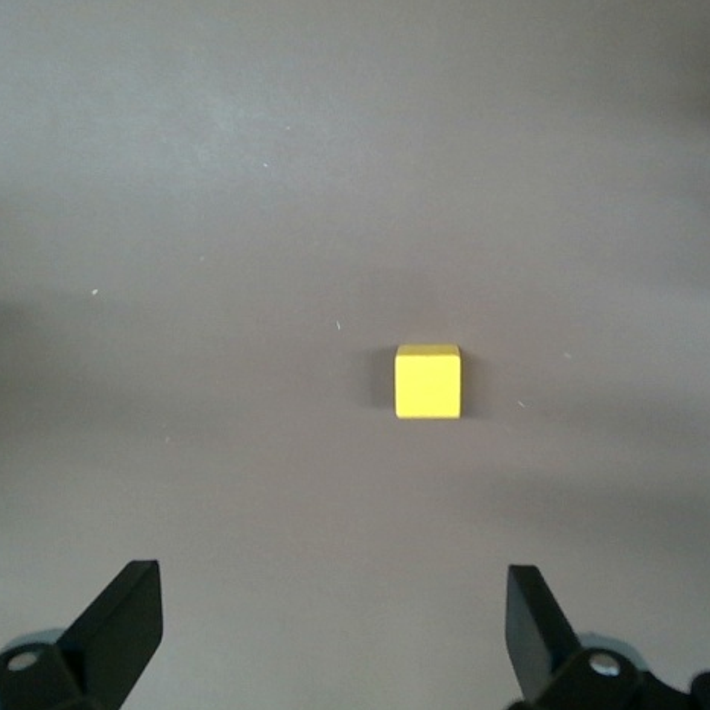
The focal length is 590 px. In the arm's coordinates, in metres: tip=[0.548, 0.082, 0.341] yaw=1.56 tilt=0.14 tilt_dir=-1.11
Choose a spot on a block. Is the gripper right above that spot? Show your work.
Block: at (427, 369)
Where the gripper would land: (409, 372)
Offset right in the picture ≈ 0.013 m
Offset up in the picture ≈ 0.002 m
Picture right, in the arm's axes = (cos(yaw), sin(yaw)) = (cos(1.56), sin(1.56)) = (0.011, 1.000)
Picture up, in the arm's axes = (-sin(yaw), cos(yaw)) = (-1.000, 0.011)
Move = offset right * picture right + offset up * picture up = 0.013 * (0.011, 1.000) + 0.002 * (-1.000, 0.011) = (-0.002, 0.013) m
Target = tip + move = (0.548, 0.082) + (-0.002, 0.013) = (0.546, 0.095) m
Length of the move = sqrt((-0.002)^2 + 0.013^2) = 0.013 m
Lined up (within 0.02 m)? 0.013 < 0.02, so yes
